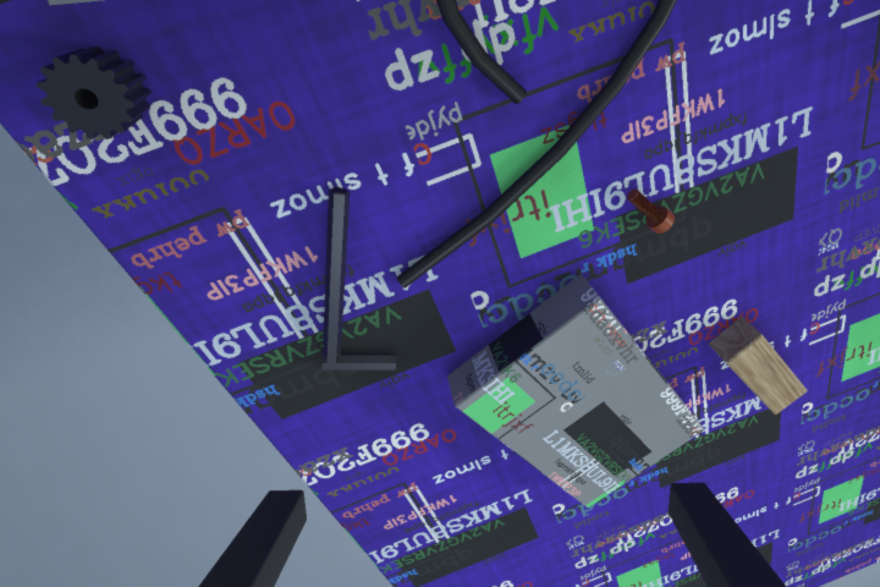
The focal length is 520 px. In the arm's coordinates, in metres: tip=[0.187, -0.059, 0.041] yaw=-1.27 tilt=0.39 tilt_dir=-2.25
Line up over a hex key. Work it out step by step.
Hex key: at (337, 292)
Where the gripper would land: (426, 277)
Error right in the picture ≈ -0.038 m
Error up in the picture ≈ 0.001 m
Picture right, in the arm's axes = (cos(yaw), sin(yaw)) = (cos(-1.27), sin(-1.27)) = (0.296, -0.955)
Picture up, in the arm's axes = (-sin(yaw), cos(yaw)) = (0.955, 0.296)
Move = error right · picture right + error up · picture up = -0.038 · (0.296, -0.955) + 0.001 · (0.955, 0.296) = (-0.010, 0.037) m
New position = tip + move = (0.187, -0.059) + (-0.010, 0.037) = (0.177, -0.022) m
Distance to move = √((-0.010)² + 0.037²) = 0.038 m
Lined up already (within 0.02 m)? 0.038 ≥ 0.02, so no
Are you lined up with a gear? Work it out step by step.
Gear: at (104, 81)
Where the gripper would land: (426, 277)
Error right in the picture ≈ -0.089 m
Error up in the picture ≈ 0.090 m
Picture right, in the arm's axes = (cos(yaw), sin(yaw)) = (cos(-1.27), sin(-1.27)) = (0.296, -0.955)
Picture up, in the arm's axes = (-sin(yaw), cos(yaw)) = (0.955, 0.296)
Move = error right · picture right + error up · picture up = -0.089 · (0.296, -0.955) + 0.090 · (0.955, 0.296) = (0.060, 0.112) m
New position = tip + move = (0.187, -0.059) + (0.060, 0.112) = (0.247, 0.053) m
Distance to move = √(0.060² + 0.112²) = 0.127 m
Lined up (within 0.02 m)? 0.127 ≥ 0.02, so no
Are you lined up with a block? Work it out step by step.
Block: at (758, 365)
Where the gripper would land: (426, 277)
Error right in the picture ≈ 0.178 m
Error up in the picture ≈ -0.072 m
Picture right, in the arm's axes = (cos(yaw), sin(yaw)) = (cos(-1.27), sin(-1.27)) = (0.296, -0.955)
Picture up, in the arm's axes = (-sin(yaw), cos(yaw)) = (0.955, 0.296)
Move = error right · picture right + error up · picture up = 0.178 · (0.296, -0.955) + (-0.072) · (0.955, 0.296) = (-0.016, -0.191) m
New position = tip + move = (0.187, -0.059) + (-0.016, -0.191) = (0.171, -0.250) m
Distance to move = √((-0.016)² + (-0.191)²) = 0.192 m
Lined up (within 0.02 m)? 0.192 ≥ 0.02, so no
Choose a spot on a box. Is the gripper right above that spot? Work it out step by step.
Box: at (575, 395)
Where the gripper would land: (426, 277)
Error right in the picture ≈ 0.067 m
Error up in the picture ≈ -0.066 m
Picture right, in the arm's axes = (cos(yaw), sin(yaw)) = (cos(-1.27), sin(-1.27)) = (0.296, -0.955)
Picture up, in the arm's axes = (-sin(yaw), cos(yaw)) = (0.955, 0.296)
Move = error right · picture right + error up · picture up = 0.067 · (0.296, -0.955) + (-0.066) · (0.955, 0.296) = (-0.043, -0.084) m
New position = tip + move = (0.187, -0.059) + (-0.043, -0.084) = (0.144, -0.143) m
Distance to move = √((-0.043)² + (-0.084)²) = 0.094 m
Lined up (within 0.02 m)? 0.094 ≥ 0.02, so no
